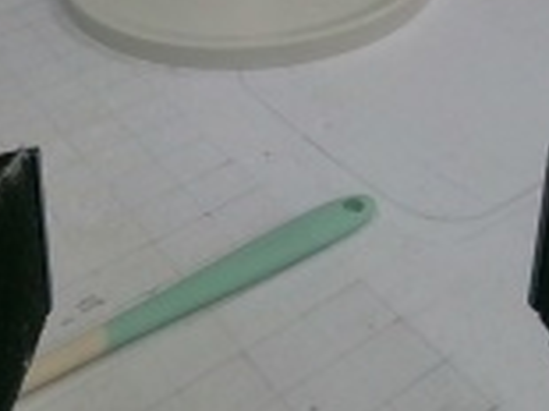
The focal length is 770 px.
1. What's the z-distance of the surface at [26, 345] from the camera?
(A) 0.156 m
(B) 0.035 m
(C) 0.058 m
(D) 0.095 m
D
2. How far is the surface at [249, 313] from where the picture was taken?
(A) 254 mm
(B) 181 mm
A
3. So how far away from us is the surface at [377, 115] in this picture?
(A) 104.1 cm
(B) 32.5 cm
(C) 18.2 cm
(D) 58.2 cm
B
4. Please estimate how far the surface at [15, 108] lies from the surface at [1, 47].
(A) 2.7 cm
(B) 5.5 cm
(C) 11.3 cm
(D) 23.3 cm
B
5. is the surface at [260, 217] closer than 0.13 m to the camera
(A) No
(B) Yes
A
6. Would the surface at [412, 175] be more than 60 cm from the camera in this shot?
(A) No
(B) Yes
A
